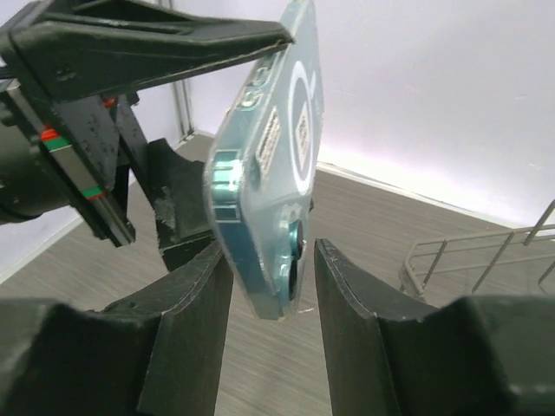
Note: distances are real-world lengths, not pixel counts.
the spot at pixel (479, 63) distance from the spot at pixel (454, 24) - 7 centimeters
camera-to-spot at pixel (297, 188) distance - 13 centimeters
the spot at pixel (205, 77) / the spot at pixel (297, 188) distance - 74 centimeters
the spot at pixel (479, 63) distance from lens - 53 centimeters
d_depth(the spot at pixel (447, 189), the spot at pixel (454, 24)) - 17 centimeters
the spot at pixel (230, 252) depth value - 8 centimeters
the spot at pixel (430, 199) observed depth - 69 centimeters
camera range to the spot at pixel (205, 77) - 78 centimeters
